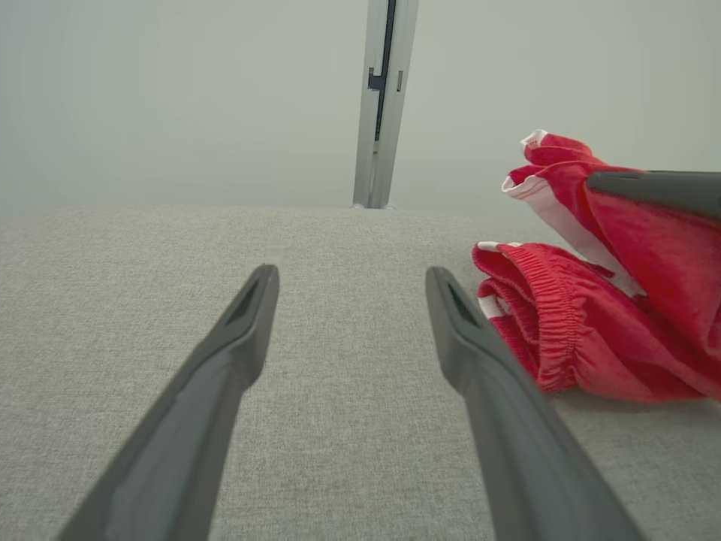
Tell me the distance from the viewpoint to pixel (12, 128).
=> approx. 61.1 cm
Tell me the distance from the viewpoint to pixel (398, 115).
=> approx. 69.2 cm
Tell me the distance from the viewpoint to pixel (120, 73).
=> approx. 58.9 cm
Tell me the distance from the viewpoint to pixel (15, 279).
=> approx. 28.7 cm
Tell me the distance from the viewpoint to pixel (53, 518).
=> approx. 15.8 cm
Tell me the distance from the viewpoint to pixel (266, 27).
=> approx. 58.3 cm
